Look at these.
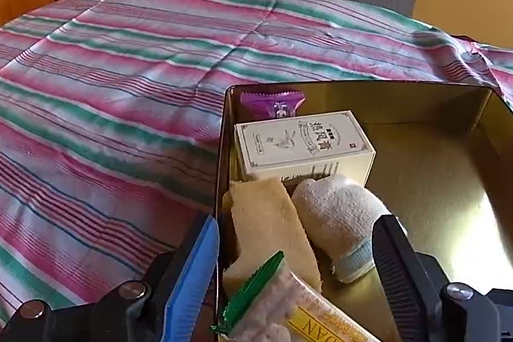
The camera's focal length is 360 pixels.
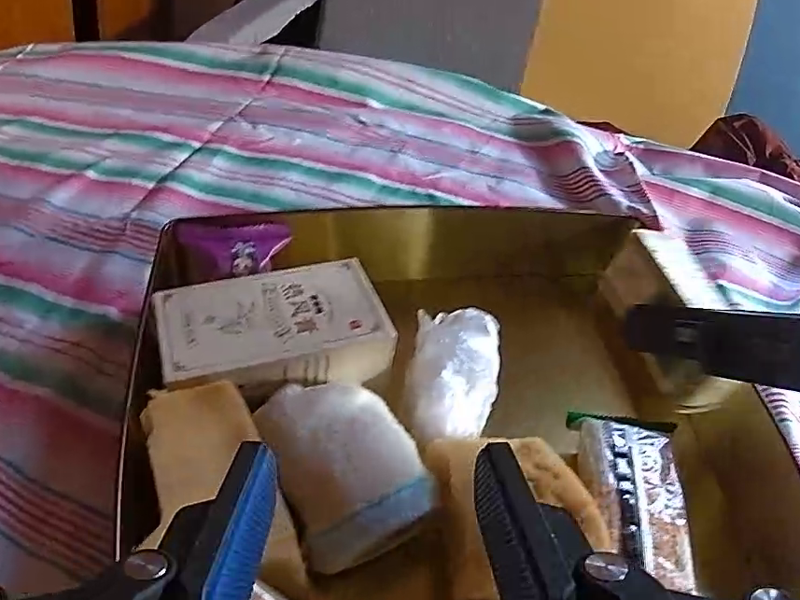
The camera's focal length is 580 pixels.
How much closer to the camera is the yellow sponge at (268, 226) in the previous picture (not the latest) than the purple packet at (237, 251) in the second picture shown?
73 mm.
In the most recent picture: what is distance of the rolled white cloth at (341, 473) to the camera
206 mm.
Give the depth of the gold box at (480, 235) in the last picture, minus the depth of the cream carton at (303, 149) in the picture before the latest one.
66 mm.
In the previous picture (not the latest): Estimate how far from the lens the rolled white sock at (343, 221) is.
226 mm.
